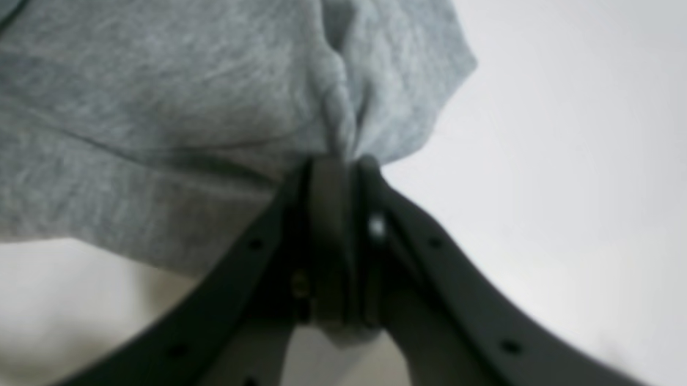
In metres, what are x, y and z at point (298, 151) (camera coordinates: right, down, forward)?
(-0.013, -0.012, 0.116)

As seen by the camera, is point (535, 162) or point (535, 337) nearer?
point (535, 337)

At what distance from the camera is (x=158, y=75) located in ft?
0.40

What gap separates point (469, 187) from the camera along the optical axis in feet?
0.38

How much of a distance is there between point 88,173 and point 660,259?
16.4cm

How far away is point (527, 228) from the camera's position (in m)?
0.11

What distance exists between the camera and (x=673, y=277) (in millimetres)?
110

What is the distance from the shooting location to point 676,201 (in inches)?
4.45

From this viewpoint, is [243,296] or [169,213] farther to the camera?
[169,213]

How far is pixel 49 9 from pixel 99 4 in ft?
0.05

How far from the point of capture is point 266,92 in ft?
0.39

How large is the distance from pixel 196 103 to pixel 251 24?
0.096 ft

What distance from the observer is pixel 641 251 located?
112 millimetres

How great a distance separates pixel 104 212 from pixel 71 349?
0.142 ft

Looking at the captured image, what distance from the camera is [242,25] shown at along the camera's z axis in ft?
0.40

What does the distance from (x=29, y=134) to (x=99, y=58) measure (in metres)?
0.03

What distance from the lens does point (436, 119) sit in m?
0.12

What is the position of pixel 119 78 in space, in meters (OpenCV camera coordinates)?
(-0.067, -0.034, 0.121)

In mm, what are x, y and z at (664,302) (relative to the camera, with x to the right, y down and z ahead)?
(89, 31, 109)

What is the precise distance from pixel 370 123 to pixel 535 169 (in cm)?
5.0

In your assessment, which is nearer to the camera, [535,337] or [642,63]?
[535,337]
